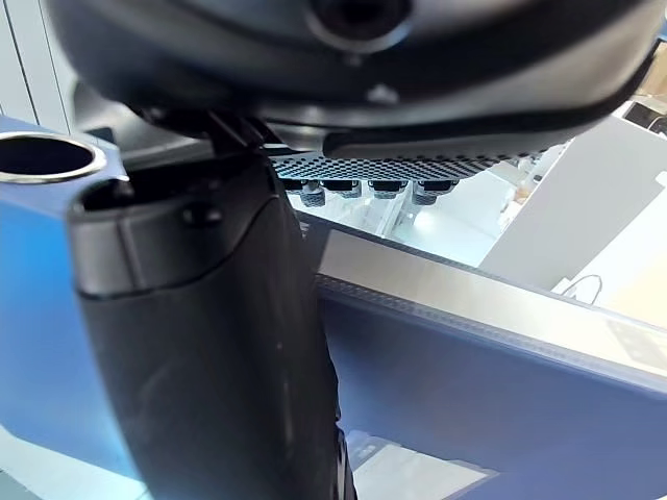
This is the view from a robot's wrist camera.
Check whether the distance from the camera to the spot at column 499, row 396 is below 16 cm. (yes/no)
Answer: yes
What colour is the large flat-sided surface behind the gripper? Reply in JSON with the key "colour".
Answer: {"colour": "blue"}
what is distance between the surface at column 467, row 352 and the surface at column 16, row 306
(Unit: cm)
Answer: roughly 16.6 cm
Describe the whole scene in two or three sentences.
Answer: A black and grey gripper fills much of the view, close to the camera and partly blurred. Behind it is a large blue object with a pale strip along its top edge and a round, metal-rimmed opening on the left. The background is very bright and mostly white, with some indistinct items at the upper right.
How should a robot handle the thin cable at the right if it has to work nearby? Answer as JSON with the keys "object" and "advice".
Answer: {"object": "thin cable", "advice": "Move slowly and keep clear of the loop so the gripper does not snag it; if it must be moved, hold it gently and avoid pulling or sharply bending it."}
